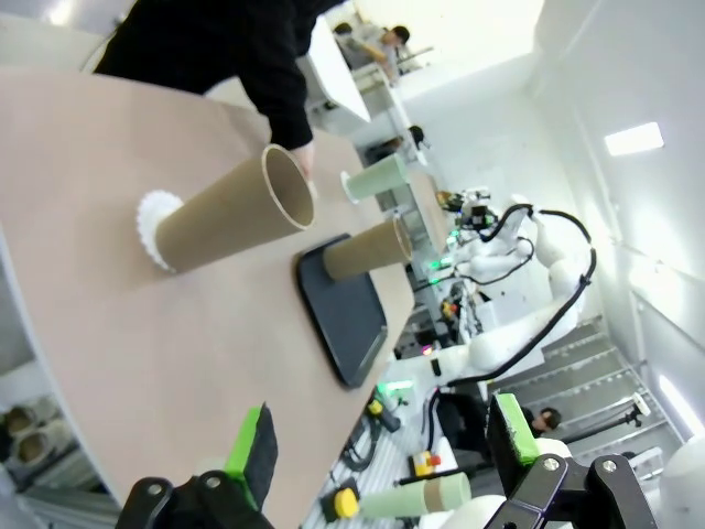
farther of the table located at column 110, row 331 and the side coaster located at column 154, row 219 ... The side coaster.
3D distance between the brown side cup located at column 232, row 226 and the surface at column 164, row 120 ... 0.24 metres.
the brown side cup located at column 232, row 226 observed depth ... 0.36 metres.
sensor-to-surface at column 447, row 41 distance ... 3.89 metres.
